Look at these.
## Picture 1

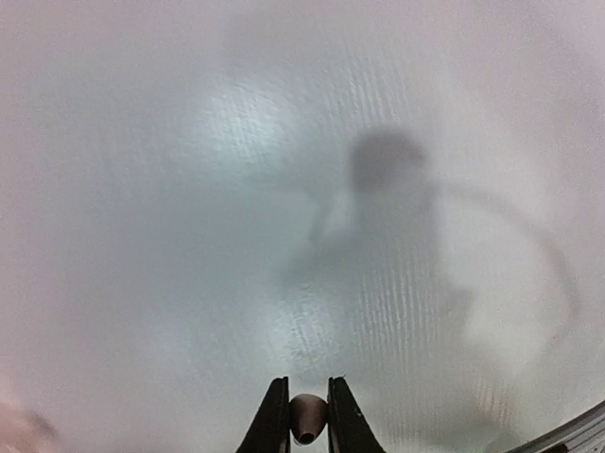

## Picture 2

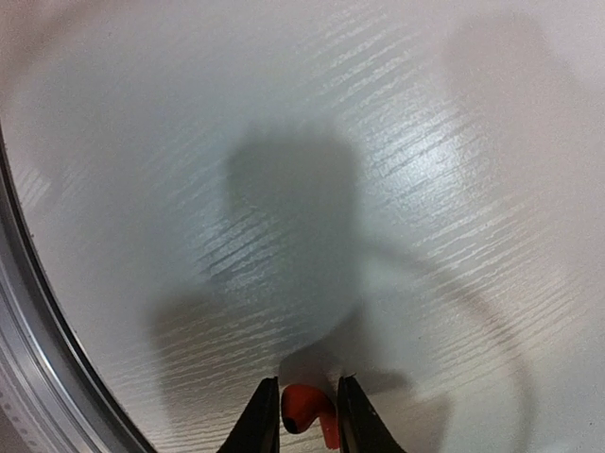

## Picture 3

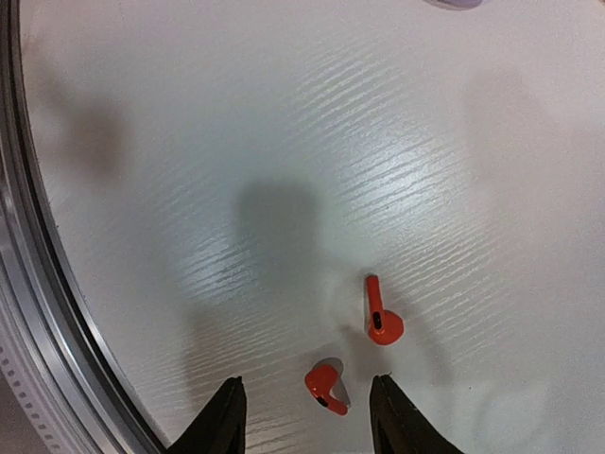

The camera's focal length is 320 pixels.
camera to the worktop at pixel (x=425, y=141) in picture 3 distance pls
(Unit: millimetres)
roughly 136 mm
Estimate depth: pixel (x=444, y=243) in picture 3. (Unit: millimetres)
roughly 138 mm
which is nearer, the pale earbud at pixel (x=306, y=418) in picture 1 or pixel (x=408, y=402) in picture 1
the pale earbud at pixel (x=306, y=418) in picture 1
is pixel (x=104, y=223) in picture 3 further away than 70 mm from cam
yes
